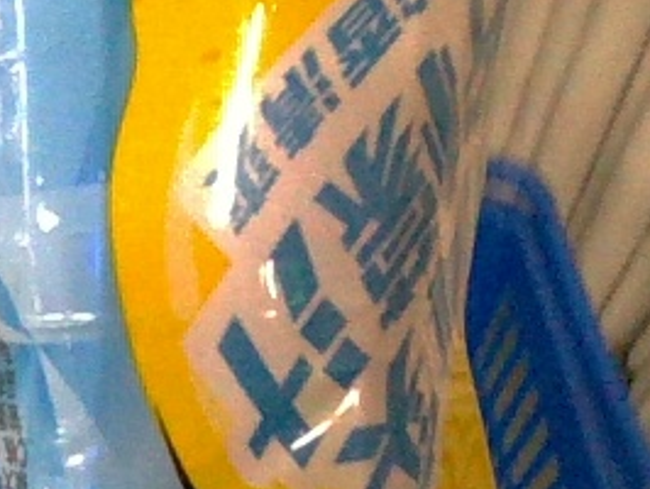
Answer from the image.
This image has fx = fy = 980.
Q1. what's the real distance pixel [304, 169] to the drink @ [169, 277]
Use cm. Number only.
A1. 1.1

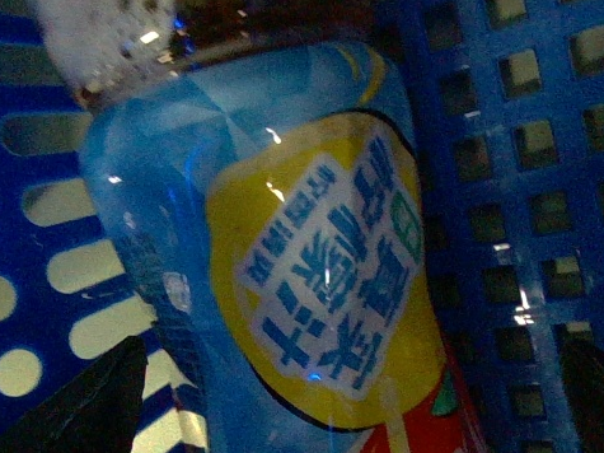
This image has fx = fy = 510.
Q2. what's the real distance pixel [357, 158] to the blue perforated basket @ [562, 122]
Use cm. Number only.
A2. 5.8

